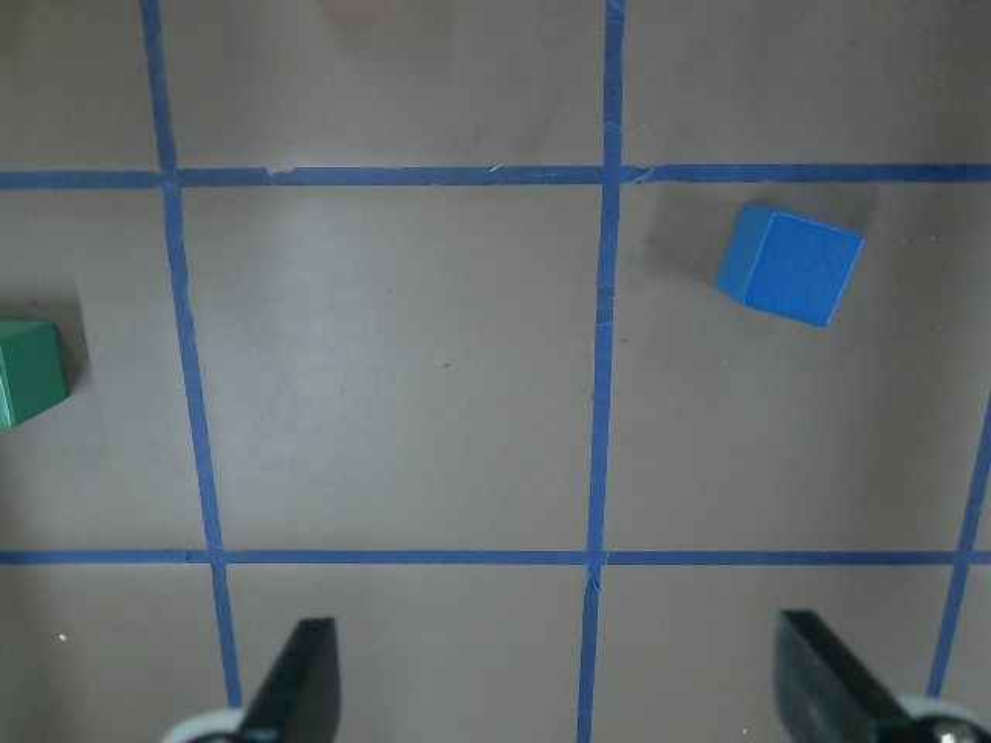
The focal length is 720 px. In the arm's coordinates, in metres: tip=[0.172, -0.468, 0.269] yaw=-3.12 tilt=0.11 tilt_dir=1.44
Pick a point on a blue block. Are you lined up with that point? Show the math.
Blue block: at (790, 262)
Where the gripper would land: (527, 365)
Offset right in the image ≈ 0.130 m
Offset up in the image ≈ 0.063 m
Image right, in the arm's axes = (cos(yaw), sin(yaw)) = (cos(-3.12), sin(-3.12)) = (-1.000, -0.022)
Image up, in the arm's axes = (-sin(yaw), cos(yaw)) = (0.022, -1.000)
Move = offset right · image right + offset up · image up = 0.130 · (-1.000, -0.022) + 0.063 · (0.022, -1.000) = (-0.129, -0.066) m
New position = tip + move = (0.172, -0.468) + (-0.129, -0.066) = (0.043, -0.534) m
Length of the move = √((-0.129)² + (-0.066)²) = 0.145 m
Lined up (within 0.02 m)? 0.145 ≥ 0.02, so no
